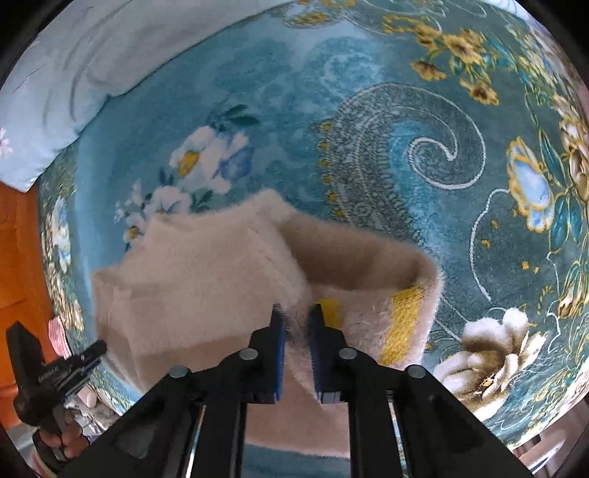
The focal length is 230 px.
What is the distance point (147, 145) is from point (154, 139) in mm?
14

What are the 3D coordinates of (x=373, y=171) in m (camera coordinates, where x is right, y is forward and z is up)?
(0.060, 0.156, 0.060)

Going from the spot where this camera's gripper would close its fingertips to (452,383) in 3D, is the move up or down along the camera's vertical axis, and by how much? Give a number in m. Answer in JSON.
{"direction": "down", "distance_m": 0.095}

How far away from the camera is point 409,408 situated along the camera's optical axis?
5.3 cm

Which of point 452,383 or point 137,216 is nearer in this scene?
point 452,383

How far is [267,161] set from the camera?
178 mm

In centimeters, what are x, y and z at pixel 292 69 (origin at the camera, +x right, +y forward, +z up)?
(-0.2, 16.2, 17.1)

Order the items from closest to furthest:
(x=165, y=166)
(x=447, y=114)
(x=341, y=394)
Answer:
1. (x=341, y=394)
2. (x=447, y=114)
3. (x=165, y=166)

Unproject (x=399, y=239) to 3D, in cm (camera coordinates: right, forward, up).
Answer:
(7.9, 15.8, 0.8)

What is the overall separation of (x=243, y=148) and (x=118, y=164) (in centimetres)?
20.0

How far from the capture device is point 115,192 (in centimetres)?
22.5

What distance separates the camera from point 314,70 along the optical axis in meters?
0.16

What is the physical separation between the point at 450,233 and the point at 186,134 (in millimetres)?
269

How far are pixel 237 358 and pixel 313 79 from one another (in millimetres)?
212

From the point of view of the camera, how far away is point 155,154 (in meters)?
0.21

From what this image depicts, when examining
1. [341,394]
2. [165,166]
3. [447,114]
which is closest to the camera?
[341,394]

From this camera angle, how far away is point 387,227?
0.16 m

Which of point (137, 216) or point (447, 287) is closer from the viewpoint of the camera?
point (447, 287)

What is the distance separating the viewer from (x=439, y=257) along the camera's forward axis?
15.3cm

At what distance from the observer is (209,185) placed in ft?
0.65

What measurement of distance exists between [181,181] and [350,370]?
0.22 metres

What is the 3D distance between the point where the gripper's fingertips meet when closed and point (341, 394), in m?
0.07

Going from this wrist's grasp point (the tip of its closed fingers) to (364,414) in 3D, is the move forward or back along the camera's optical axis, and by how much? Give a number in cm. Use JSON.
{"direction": "back", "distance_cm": 7.9}

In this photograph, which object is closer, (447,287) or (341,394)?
(341,394)

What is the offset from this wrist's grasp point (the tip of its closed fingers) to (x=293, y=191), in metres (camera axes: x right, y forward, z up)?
(-0.002, 0.045, 0.084)

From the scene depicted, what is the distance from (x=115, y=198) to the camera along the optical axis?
0.743 feet

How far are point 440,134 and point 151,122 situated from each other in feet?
1.03
